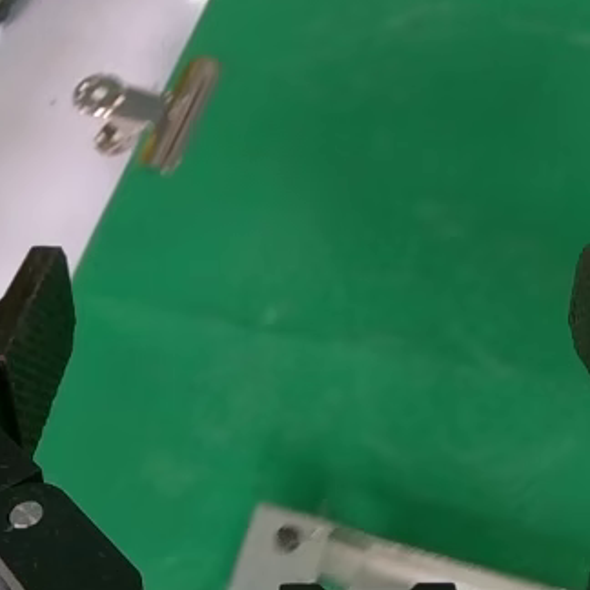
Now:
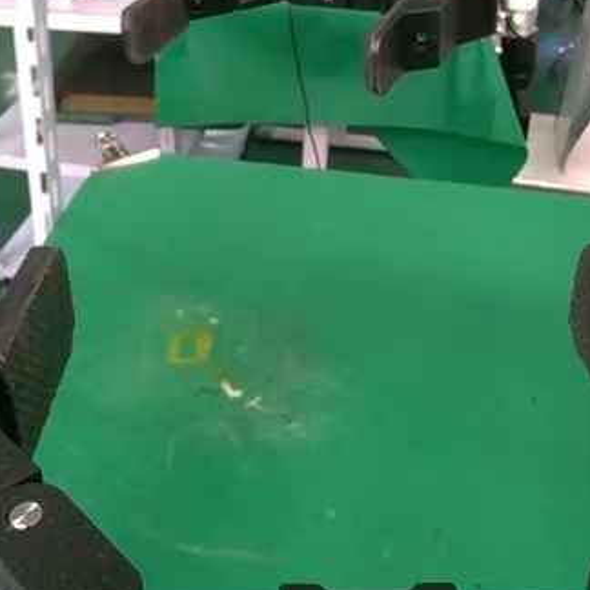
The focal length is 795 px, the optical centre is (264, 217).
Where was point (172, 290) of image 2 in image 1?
out of view
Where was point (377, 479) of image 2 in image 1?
out of view
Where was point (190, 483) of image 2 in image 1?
out of view
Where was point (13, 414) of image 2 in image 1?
on the gripper
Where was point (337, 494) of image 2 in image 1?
out of view
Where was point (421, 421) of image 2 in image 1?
out of view
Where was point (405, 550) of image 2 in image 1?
out of view
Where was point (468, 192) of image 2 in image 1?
out of view
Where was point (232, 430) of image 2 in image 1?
out of view
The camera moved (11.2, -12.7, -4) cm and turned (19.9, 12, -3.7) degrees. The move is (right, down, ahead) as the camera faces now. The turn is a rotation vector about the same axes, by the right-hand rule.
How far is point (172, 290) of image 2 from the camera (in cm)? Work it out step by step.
Match in image 1: out of view, so can't triangulate
Depth by eye ≈ 63.8 cm
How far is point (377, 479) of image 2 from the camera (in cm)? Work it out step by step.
Match in image 1: out of view, so can't triangulate
Depth by eye ≈ 49.2 cm
